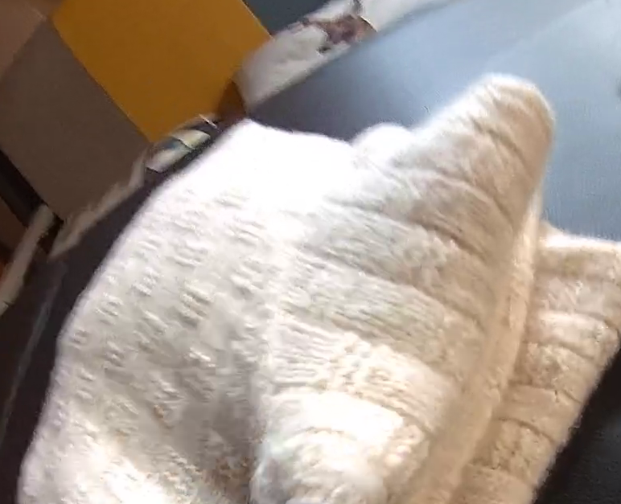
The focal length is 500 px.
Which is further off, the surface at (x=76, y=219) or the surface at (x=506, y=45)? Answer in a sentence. That's the surface at (x=76, y=219).
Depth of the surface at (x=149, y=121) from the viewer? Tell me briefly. Roughly 1146mm from the viewpoint.
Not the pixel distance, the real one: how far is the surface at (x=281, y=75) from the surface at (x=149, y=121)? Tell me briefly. Roughly 421mm.
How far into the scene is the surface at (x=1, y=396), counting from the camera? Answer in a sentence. That's 544mm.
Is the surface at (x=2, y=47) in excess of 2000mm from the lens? No.
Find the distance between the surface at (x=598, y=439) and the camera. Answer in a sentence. It's 150mm away.
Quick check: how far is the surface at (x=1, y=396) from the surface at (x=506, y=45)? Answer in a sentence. It's about 691mm.
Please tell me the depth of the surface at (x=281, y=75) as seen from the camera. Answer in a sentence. I'd estimate 886mm.
